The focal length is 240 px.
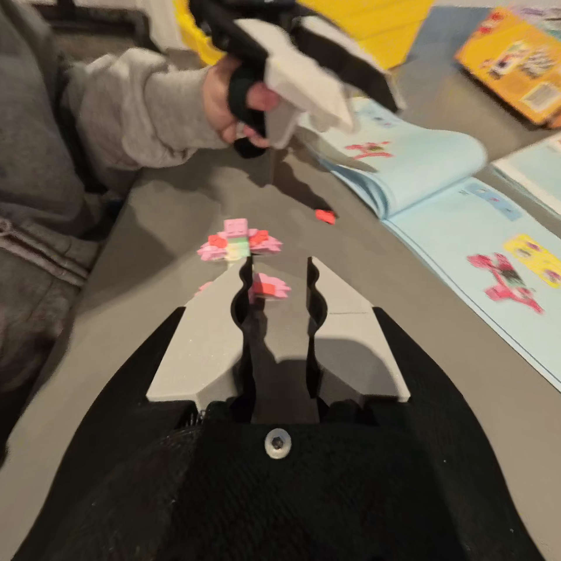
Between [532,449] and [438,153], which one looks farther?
[438,153]

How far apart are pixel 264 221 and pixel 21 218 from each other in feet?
0.531

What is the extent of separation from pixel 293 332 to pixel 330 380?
0.103m

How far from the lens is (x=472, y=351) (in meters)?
0.165

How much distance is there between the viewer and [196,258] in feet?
0.652

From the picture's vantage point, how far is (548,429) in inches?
5.62

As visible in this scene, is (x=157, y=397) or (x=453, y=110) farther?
(x=453, y=110)

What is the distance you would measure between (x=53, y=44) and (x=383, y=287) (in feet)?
1.186

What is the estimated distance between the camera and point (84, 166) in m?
0.240

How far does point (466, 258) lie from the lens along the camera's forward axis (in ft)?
0.660

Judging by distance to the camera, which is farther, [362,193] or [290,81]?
[362,193]

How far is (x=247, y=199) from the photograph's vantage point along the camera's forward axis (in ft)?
0.764

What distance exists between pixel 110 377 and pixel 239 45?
0.731 feet

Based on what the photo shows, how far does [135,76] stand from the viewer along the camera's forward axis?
20.3 cm

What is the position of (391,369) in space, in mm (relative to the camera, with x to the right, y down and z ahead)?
(33, 26, 70)

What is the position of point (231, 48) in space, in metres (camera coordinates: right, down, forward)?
(-0.030, -0.143, 0.145)

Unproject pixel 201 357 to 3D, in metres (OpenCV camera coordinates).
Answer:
(-0.025, 0.024, 0.074)

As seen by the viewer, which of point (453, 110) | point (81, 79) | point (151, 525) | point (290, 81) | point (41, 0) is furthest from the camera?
point (41, 0)

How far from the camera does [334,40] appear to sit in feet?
0.535

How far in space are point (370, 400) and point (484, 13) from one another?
844 mm

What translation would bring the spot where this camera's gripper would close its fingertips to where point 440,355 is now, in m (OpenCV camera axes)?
(0.111, 0.066, 0.010)

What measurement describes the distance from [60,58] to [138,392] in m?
0.334

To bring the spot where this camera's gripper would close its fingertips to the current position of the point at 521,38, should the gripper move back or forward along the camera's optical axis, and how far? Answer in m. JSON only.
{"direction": "forward", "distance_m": 0.146}

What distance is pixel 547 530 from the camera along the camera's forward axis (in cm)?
12.2

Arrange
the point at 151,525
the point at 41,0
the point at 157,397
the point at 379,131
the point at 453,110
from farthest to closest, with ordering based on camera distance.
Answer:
the point at 41,0 → the point at 453,110 → the point at 379,131 → the point at 157,397 → the point at 151,525

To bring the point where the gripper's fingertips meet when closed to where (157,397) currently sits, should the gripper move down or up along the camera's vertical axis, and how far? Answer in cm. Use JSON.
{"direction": "down", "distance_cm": 4.5}

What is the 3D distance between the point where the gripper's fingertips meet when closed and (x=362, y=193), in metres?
0.130
